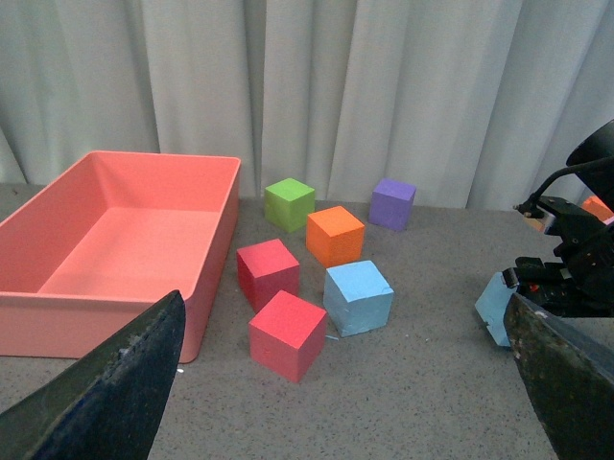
To fit around the light-blue foam cube located at 359,296, the fingers should spread 86 mm.
The depth of the light-blue foam cube located at 359,296 is 425 mm.
The orange foam cube located at 336,234 sits 529 mm from the camera.
The real-world distance between the orange foam cube located at 336,234 and the light-blue foam cube located at 359,296 is approximately 126 mm.
